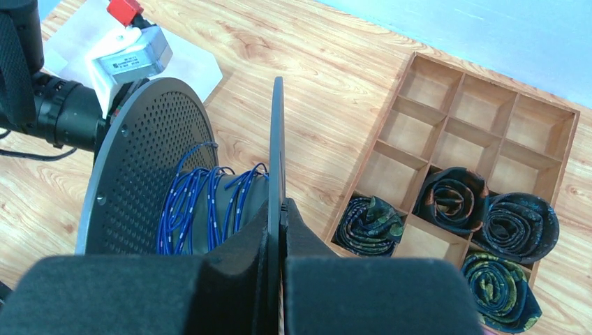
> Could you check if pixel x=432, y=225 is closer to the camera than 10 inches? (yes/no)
No.
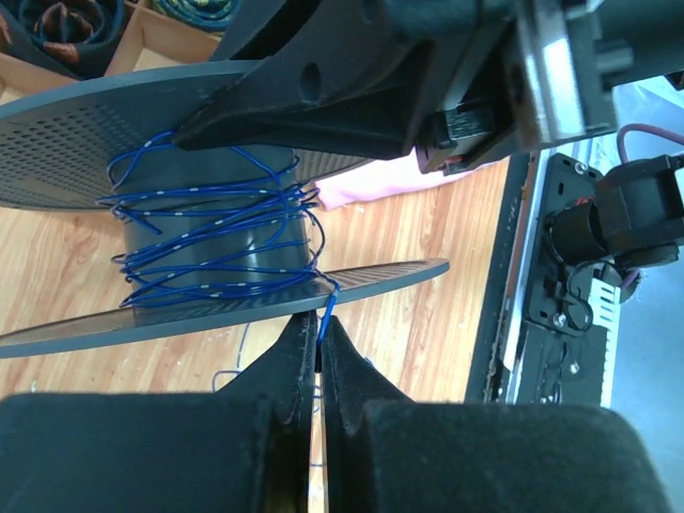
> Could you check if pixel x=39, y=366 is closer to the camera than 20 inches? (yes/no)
Yes.
